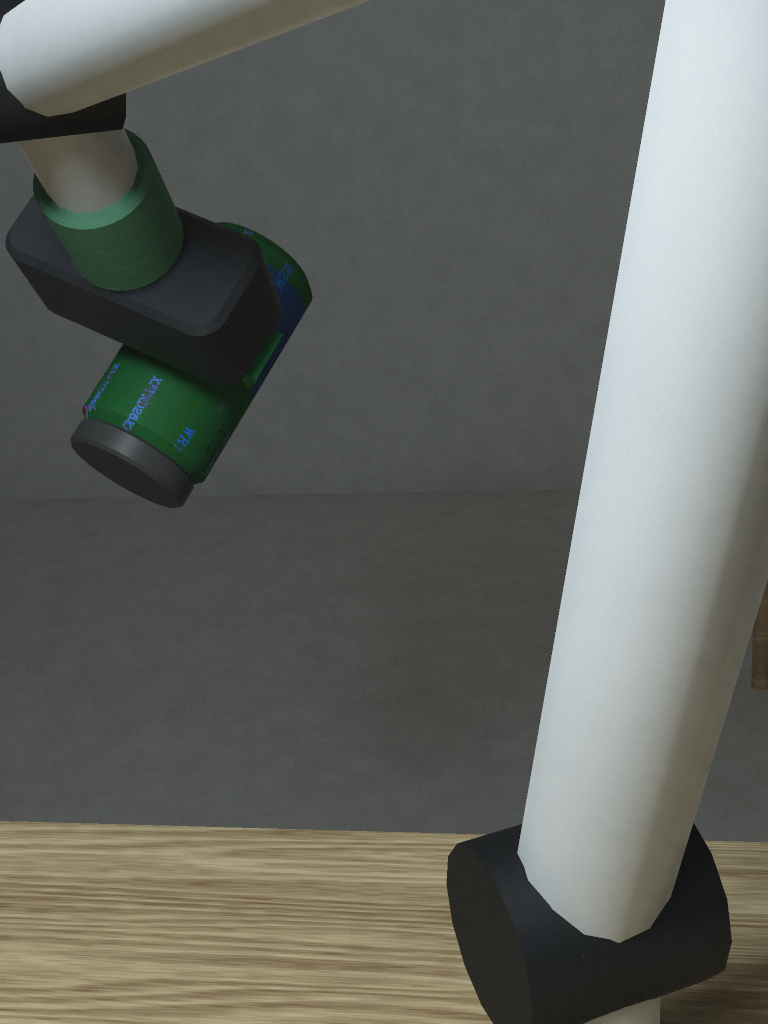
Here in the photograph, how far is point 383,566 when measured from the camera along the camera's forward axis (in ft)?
9.45

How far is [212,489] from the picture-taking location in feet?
10.96

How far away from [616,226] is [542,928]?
2755mm

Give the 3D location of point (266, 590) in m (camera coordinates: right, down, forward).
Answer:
(-0.248, 0.165, 2.812)

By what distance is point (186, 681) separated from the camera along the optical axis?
247.5cm

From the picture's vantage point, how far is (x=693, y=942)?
35.2cm

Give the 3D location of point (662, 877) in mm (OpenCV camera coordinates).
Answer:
(69, 91, 332)

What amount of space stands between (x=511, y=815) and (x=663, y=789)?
1.76 metres

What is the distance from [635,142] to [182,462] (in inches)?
93.90

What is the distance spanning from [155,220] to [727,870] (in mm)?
375

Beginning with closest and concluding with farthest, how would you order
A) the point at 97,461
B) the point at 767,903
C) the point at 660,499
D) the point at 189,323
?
1. the point at 660,499
2. the point at 767,903
3. the point at 189,323
4. the point at 97,461

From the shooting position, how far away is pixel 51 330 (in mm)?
3233

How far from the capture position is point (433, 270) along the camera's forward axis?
9.996 feet

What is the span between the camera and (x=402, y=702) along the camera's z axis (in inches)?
92.42

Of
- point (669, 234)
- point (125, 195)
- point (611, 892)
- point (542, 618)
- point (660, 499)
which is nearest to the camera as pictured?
point (669, 234)

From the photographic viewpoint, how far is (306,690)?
241.1 centimetres

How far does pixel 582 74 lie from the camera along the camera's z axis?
2.84 meters

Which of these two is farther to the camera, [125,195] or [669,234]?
[125,195]

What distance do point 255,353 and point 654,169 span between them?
458mm

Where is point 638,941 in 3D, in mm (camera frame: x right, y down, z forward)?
(66, 112, 347)

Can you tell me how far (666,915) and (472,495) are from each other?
287.6cm

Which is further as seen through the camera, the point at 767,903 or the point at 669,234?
the point at 767,903

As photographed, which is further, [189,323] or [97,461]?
[97,461]
